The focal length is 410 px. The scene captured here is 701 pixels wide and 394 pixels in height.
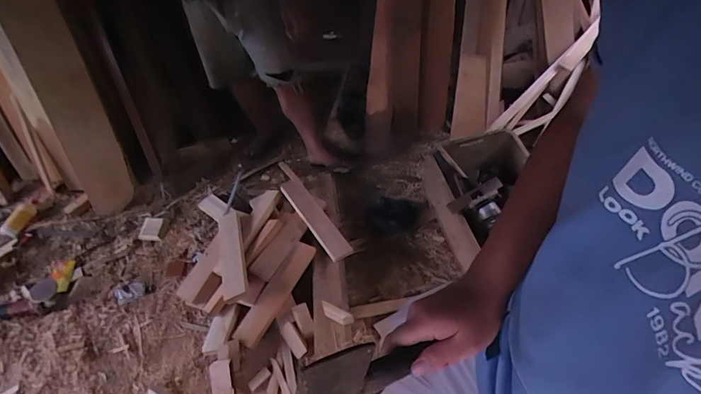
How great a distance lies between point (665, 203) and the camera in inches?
9.23

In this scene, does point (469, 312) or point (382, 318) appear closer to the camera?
point (469, 312)

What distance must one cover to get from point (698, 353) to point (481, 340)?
0.23 m

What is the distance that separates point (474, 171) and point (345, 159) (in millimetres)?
579

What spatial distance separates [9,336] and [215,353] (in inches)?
30.23

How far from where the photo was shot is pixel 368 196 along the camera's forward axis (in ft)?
5.61

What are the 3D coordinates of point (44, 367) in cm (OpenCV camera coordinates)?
(-100.9, 56.2, 134.8)

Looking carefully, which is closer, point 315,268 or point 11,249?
point 315,268

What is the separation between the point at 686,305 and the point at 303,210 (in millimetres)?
1409

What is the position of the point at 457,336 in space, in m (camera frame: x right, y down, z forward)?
(0.110, 0.144, 0.422)

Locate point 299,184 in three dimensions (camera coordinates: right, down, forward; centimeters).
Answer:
(-21.1, -5.2, 170.2)

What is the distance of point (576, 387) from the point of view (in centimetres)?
30.0

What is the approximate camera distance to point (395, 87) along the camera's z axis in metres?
1.77

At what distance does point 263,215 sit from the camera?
1607mm

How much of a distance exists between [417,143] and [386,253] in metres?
0.61

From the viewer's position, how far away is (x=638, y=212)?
25.1 centimetres

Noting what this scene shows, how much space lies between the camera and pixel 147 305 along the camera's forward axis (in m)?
1.50

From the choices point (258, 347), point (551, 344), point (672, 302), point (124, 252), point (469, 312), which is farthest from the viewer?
point (124, 252)

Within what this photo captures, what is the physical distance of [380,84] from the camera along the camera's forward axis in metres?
1.71

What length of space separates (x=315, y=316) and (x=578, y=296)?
109.5cm

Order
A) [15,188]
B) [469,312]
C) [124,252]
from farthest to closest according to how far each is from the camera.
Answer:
1. [15,188]
2. [124,252]
3. [469,312]

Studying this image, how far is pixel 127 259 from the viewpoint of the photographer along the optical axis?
5.406 feet
